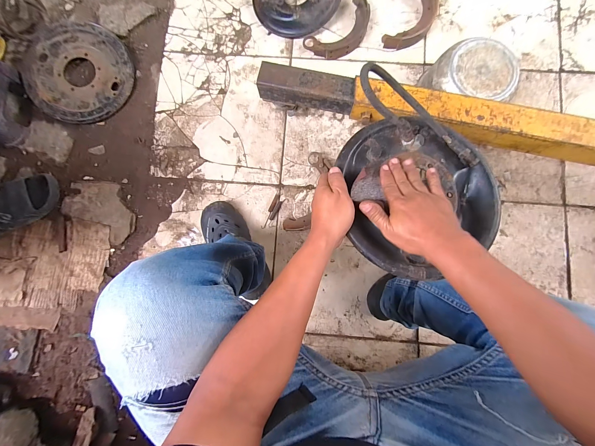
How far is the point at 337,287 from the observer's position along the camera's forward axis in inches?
27.34

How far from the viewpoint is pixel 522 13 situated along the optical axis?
75.6 centimetres

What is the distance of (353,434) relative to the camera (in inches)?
12.14

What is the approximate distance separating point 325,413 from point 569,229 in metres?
0.852

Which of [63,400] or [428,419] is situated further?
[63,400]

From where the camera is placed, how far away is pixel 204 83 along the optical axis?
0.769m

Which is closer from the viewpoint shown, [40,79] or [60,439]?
[60,439]

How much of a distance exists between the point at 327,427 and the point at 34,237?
886 millimetres

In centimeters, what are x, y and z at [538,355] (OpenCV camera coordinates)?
(22.3, 12.3, 23.2)

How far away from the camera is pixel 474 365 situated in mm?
318

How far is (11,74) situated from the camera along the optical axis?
27.98 inches

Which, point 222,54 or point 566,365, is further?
point 222,54

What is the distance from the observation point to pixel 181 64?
0.775m

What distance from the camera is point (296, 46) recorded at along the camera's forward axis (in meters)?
0.766

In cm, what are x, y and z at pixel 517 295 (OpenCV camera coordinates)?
(22.2, 7.3, 25.3)

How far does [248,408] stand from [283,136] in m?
0.667

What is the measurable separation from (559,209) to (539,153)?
22.5 centimetres

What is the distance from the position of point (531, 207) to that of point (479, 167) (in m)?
0.460

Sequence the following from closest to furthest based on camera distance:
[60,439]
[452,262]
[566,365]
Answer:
1. [566,365]
2. [452,262]
3. [60,439]

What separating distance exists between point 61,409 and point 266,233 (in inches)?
26.63

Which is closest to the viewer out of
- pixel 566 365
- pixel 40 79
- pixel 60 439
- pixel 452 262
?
pixel 566 365

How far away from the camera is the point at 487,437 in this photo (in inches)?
11.25

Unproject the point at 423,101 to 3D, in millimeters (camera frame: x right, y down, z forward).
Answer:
(286, -276, 569)
